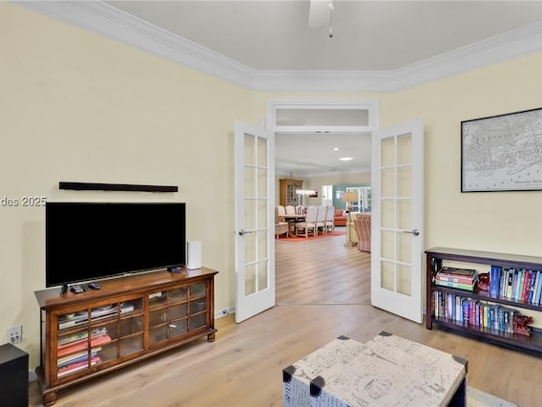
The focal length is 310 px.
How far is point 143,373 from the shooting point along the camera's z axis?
2206mm

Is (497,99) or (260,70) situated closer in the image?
(497,99)

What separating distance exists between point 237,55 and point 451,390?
3.09 metres

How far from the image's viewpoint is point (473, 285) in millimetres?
2688

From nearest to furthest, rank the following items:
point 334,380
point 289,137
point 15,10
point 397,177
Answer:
point 334,380 → point 15,10 → point 397,177 → point 289,137

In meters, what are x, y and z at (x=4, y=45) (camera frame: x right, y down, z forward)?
(-1.73, -1.03, 2.05)

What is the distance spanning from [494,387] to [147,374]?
233 centimetres

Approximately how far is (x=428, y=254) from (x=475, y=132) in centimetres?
124

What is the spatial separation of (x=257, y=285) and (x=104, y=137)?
2024 mm

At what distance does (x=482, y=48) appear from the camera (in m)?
2.79

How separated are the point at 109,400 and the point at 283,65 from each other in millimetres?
3189

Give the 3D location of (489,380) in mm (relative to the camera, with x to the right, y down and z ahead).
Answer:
(1479, 1195, 2054)

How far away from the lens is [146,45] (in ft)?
8.79

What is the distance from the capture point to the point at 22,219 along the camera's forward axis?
2107 millimetres

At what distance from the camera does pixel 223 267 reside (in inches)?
129

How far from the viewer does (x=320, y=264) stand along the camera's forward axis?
19.3 feet

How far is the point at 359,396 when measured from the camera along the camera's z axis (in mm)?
1305

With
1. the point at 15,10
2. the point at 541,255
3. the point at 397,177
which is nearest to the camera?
the point at 15,10

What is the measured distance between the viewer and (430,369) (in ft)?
4.88

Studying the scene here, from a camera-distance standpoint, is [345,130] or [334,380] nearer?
[334,380]

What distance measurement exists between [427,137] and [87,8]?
3.23 m

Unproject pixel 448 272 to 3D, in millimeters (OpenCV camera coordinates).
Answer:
(1658, 644, 2841)
